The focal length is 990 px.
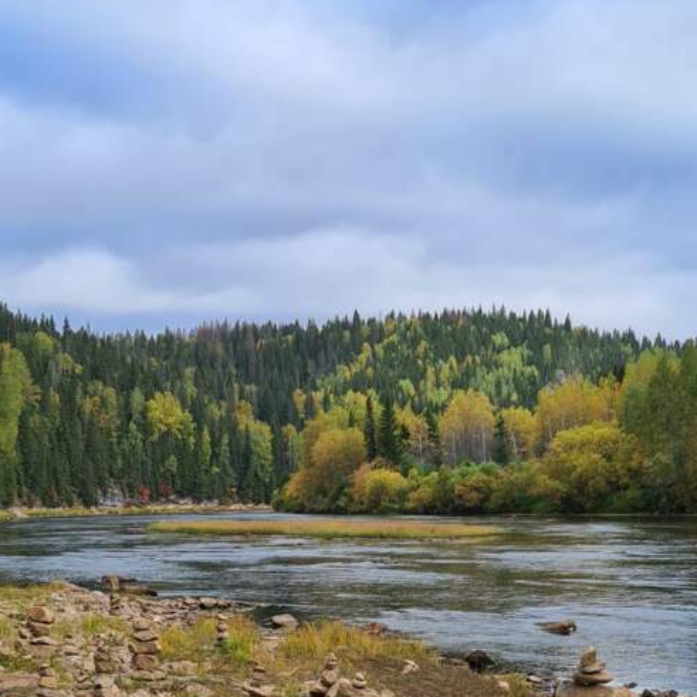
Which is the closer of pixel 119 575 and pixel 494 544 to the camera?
pixel 119 575

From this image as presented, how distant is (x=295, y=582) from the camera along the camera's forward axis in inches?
1637

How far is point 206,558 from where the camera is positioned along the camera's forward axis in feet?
184

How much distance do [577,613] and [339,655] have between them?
1199 cm

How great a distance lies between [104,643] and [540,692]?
8.90 metres

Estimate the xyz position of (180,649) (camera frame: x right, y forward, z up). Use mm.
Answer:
(-3580, 20592, -6447)

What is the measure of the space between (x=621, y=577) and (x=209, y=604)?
57.6 feet

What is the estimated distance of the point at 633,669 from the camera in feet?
74.2

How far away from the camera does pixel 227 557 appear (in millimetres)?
57484

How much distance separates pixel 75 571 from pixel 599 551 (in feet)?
90.0

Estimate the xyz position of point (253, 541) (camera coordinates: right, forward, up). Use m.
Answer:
(-7.40, 75.61, -15.05)

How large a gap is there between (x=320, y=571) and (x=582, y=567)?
12073mm

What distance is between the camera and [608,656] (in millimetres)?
24153

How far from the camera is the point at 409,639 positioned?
25.7 metres

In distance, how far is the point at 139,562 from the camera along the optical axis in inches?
2023

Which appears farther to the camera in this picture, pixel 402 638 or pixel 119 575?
pixel 119 575

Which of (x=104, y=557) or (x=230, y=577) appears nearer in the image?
(x=230, y=577)

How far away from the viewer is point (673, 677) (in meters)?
21.8

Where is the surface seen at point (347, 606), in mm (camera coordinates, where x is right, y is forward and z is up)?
(-65, 32979, -8764)

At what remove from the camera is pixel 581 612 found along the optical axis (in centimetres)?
3120

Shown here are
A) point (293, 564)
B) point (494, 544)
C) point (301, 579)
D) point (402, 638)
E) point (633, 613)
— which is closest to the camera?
point (402, 638)

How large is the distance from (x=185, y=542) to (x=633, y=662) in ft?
178

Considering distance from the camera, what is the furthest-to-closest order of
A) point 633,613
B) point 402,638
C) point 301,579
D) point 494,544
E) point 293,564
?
point 494,544 → point 293,564 → point 301,579 → point 633,613 → point 402,638
